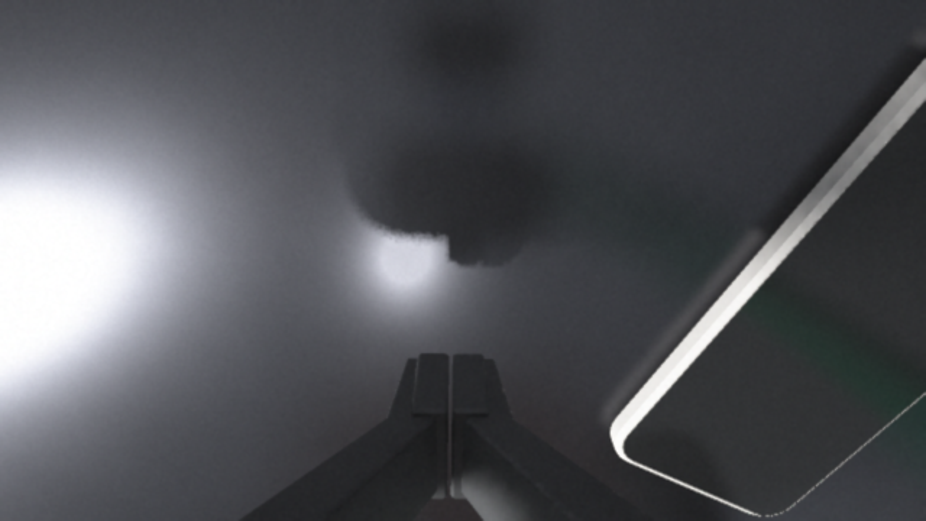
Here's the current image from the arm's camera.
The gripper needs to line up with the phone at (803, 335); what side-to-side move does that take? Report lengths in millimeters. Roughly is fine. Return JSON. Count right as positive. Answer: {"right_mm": 102}
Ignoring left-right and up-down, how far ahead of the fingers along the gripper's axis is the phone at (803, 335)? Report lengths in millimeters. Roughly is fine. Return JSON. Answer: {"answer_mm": 34}
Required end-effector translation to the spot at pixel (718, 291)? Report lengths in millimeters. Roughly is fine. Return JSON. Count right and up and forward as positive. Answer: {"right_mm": 79, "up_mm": 0, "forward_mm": 43}
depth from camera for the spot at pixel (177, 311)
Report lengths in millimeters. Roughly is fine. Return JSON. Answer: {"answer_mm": 140}
